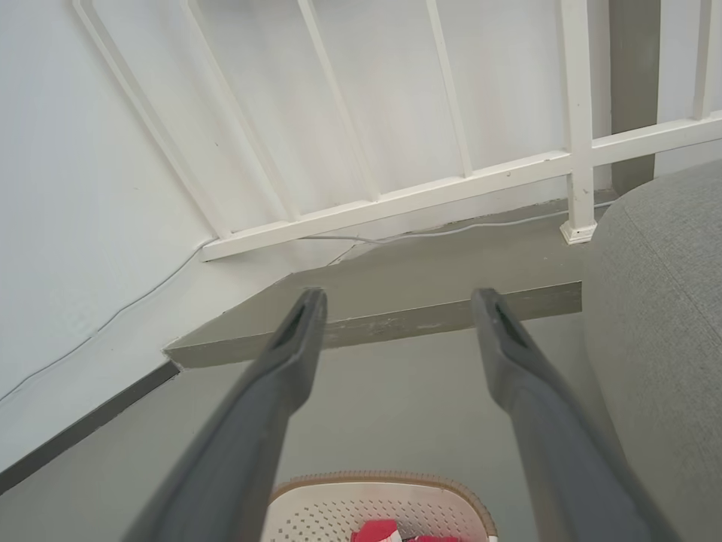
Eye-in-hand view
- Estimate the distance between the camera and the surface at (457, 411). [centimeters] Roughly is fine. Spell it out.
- fifty-nine centimetres
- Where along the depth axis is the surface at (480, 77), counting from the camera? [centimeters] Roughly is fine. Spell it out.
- eighty-one centimetres
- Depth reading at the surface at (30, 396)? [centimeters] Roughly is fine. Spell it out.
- eighty-two centimetres
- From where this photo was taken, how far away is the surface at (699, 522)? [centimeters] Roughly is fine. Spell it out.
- twenty centimetres
